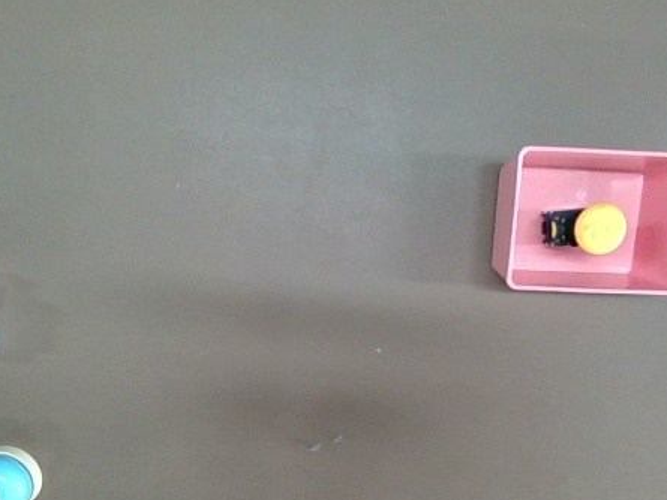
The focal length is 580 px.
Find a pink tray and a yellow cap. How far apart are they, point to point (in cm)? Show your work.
Pink tray: pixel (651, 184), depth ≈ 49.9 cm
Yellow cap: pixel (601, 225), depth ≈ 43.5 cm
Offset across the image ≈ 8.7 cm
Depth offset = 49.9 − 43.5 = 6.4 cm
Distance = √(offset across the image² + depth offset²) = √(8.7² + 6.4²) = 10.8 cm
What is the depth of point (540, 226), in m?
0.513
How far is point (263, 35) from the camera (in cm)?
47.9
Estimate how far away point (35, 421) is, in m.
0.544
